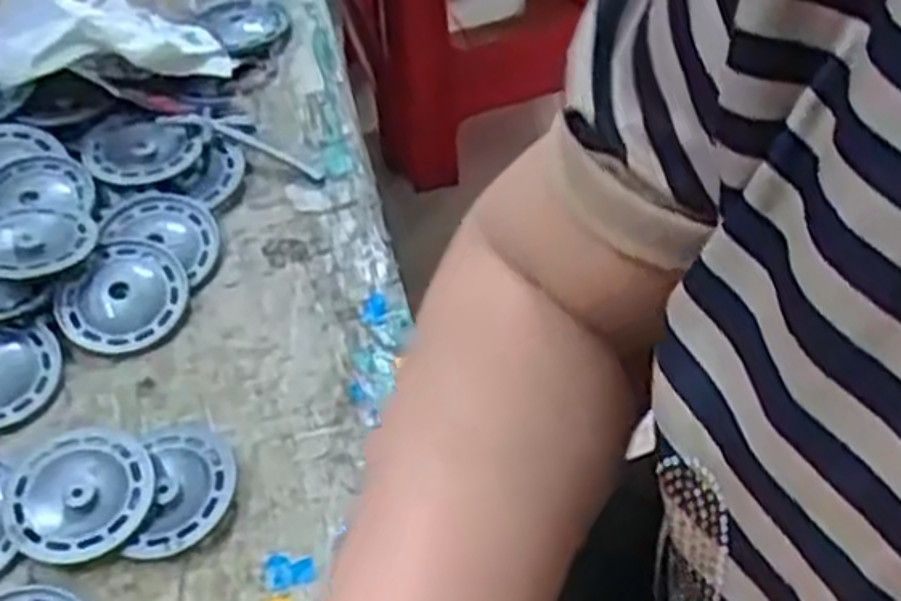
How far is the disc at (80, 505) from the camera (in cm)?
42.3
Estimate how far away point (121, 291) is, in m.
0.480
